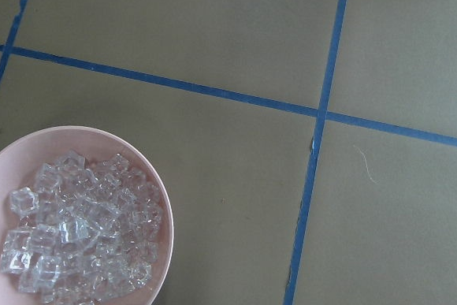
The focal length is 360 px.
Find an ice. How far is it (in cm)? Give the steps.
Pixel: (23, 198)
Edges: (19, 189), (28, 214)
Span in the image = √((28 - 19)² + (214 - 189)²) = 27 px
True span ≈ 2.8 cm
Depth = focal length × true span / span in the image = 360 × 2.8 / 27 = 37.3 cm
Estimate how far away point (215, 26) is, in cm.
46.6
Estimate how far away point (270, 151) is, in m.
0.438
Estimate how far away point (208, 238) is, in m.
0.423
